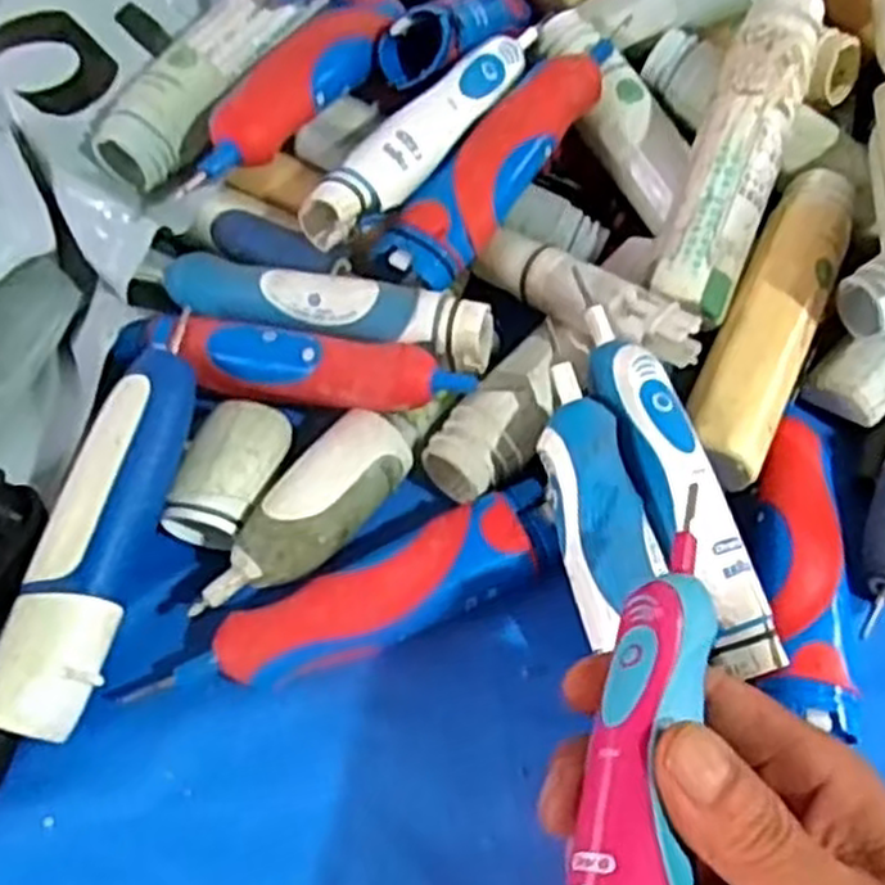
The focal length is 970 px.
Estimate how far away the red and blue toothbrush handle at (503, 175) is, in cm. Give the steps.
Endpoints: (602, 40), (413, 280)
Actual size ≈ 12.6 cm
Size in the image = √((602 − 413)² + (280 − 40)²) = 305 px
Distance from the camera = focal length × actual size / size in the image = 970 × 12.6 / 305 = 40.1 cm
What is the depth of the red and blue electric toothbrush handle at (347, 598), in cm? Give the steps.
Endpoints: (121, 700), (545, 500)
Actual size ≈ 16.6 cm
Size in the image = √((545 − 121)² + (700 − 500)²) = 469 px
Distance from the camera = focal length × actual size / size in the image = 970 × 16.6 / 469 = 34.3 cm
